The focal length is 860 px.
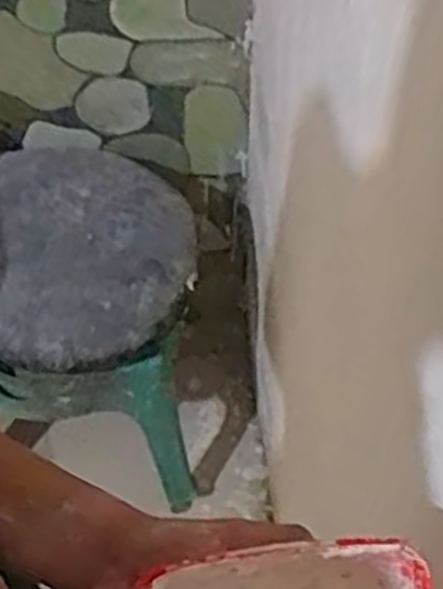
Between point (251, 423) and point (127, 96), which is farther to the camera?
point (251, 423)

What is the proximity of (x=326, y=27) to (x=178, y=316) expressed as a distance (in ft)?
1.465

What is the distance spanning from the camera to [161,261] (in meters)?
1.240

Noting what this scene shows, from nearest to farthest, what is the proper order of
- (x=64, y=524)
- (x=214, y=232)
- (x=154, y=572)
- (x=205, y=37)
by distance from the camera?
1. (x=154, y=572)
2. (x=64, y=524)
3. (x=205, y=37)
4. (x=214, y=232)

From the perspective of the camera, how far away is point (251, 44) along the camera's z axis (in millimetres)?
1302

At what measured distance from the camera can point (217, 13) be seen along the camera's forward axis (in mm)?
1289

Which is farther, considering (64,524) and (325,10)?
(325,10)

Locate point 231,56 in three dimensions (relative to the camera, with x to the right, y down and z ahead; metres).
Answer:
(0.018, -0.346, 1.332)

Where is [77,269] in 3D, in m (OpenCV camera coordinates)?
(-0.195, -0.031, 1.220)

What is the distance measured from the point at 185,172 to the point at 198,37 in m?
0.277

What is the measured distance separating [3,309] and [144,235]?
219 millimetres

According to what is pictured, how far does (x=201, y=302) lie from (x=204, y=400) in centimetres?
20.1

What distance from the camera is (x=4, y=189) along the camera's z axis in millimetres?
1295

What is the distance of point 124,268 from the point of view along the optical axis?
1228mm

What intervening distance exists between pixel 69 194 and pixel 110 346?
0.240 meters

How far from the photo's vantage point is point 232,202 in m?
1.565

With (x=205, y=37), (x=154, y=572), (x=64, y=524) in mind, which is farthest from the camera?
(x=205, y=37)

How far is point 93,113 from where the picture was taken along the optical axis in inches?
54.74

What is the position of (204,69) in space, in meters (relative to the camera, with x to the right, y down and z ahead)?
(-0.023, -0.334, 1.360)

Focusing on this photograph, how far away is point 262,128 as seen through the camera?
133.9 centimetres

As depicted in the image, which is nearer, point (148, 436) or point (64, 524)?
point (64, 524)

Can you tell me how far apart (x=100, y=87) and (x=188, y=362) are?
0.627m

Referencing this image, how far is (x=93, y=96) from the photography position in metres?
1.371
